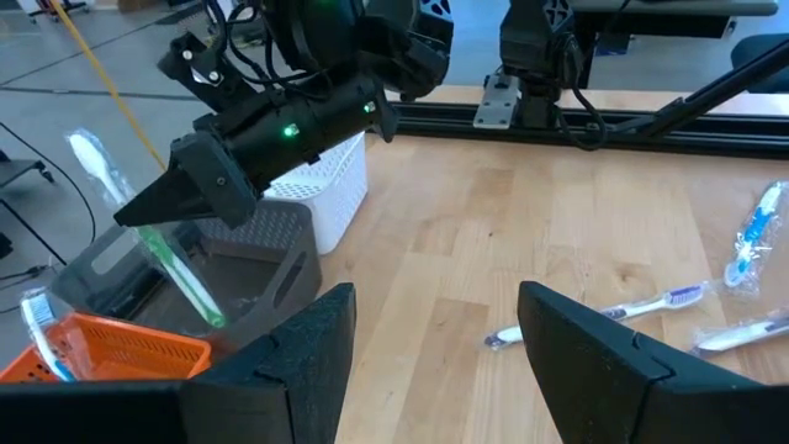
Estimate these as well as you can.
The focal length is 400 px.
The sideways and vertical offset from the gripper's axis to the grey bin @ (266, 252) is 0.153 m to the left and 0.119 m down.
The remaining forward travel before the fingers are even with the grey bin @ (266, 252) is 0.300 m.
